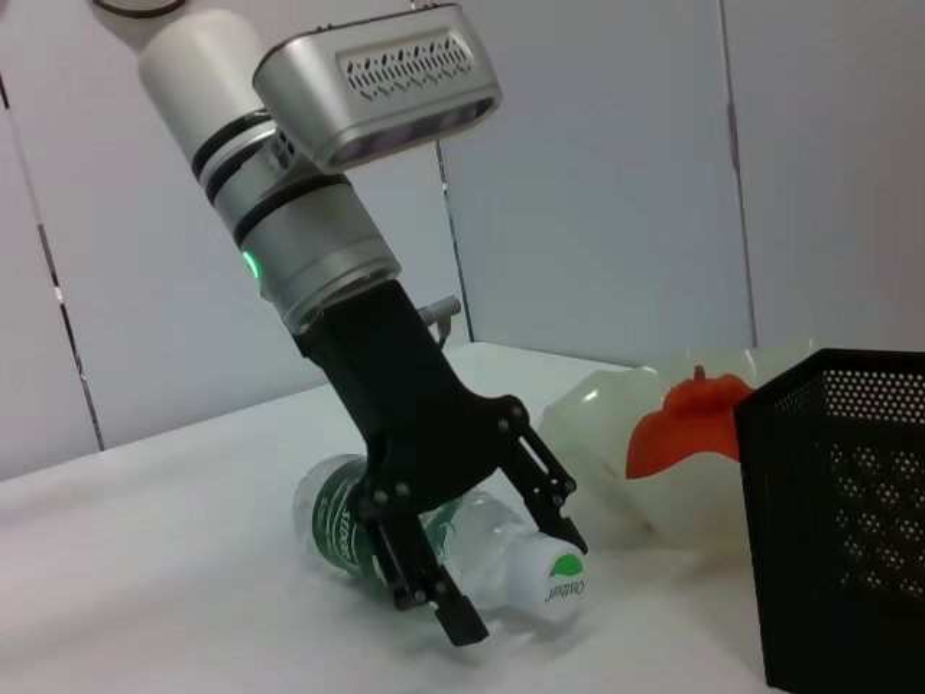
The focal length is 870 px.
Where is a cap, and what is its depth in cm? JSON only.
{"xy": [544, 581], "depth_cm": 36.1}
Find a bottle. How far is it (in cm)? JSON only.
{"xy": [502, 563], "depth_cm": 37.9}
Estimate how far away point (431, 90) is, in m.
0.296
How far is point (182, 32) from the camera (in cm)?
35.9
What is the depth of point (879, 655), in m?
0.294
